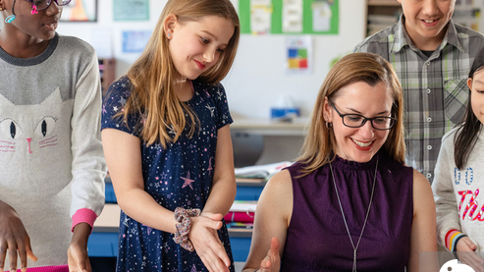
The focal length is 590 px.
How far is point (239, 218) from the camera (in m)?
2.475
